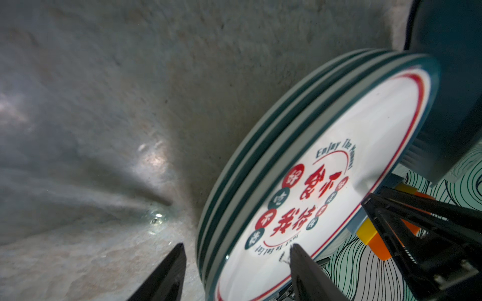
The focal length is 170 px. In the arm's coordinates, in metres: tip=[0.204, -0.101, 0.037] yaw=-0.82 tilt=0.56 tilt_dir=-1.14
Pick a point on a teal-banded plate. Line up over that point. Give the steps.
Teal-banded plate: at (328, 158)
Spot straight below the gripper: (211, 207)
Gap right in the image ≈ 0.081 m
Gap up in the image ≈ 0.025 m
Image right, in the arm's axes = (cos(yaw), sin(yaw)) = (cos(-0.82), sin(-0.82)) = (0.682, -0.731)
Image up, in the arm's axes = (-sin(yaw), cos(yaw)) = (0.731, 0.682)
Move = gap right × image right + gap up × image up = 0.081 × (0.682, -0.731) + 0.025 × (0.731, 0.682) = (0.074, -0.042) m
New position = tip + move = (0.204, -0.101) + (0.074, -0.042) = (0.278, -0.143) m
Length of the move = √(0.074² + (-0.042)²) = 0.085 m
Lined up already (within 0.02 m)? 0.085 ≥ 0.02, so no
